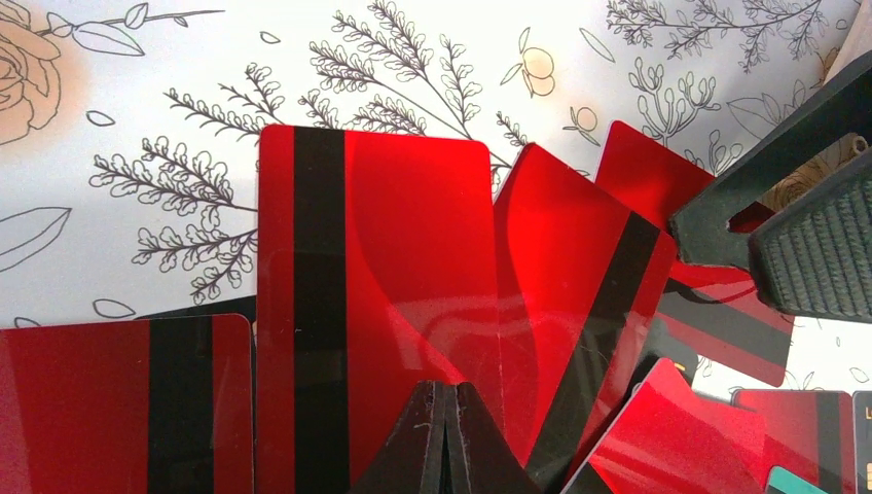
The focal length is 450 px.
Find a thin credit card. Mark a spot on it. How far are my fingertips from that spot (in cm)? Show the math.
Where the fingertips would meet: at (446, 406), depth ≈ 9.5 cm
Thin credit card: at (376, 267), depth ≈ 9.9 cm
Forward = object depth - fingertip depth = 9.9 - 9.5 = 0.4 cm
Right of the fingertips ≈ -1.5 cm
Down from the fingertips ≈ -3.0 cm
Straight-line distance = √(forward² + right² + down²) = √(0.4² + (-1.5)² + (-3.0)²) = 3.4 cm
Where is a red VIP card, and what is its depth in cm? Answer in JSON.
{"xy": [125, 393], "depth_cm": 8.1}
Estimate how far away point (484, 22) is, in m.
0.116
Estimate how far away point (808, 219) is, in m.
0.074
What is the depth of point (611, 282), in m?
0.118
